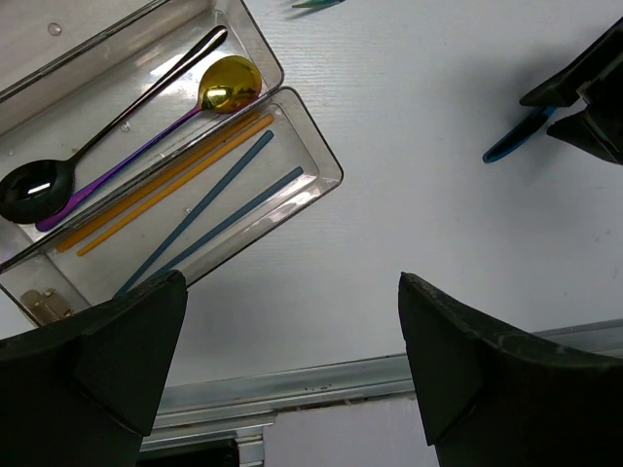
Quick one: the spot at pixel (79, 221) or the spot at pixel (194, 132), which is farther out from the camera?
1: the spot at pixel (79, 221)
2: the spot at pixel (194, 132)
2: the spot at pixel (194, 132)

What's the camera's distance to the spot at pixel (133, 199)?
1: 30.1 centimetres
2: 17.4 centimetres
1: 30.1 centimetres

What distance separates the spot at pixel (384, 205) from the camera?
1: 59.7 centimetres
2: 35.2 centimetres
2: 35.2 centimetres

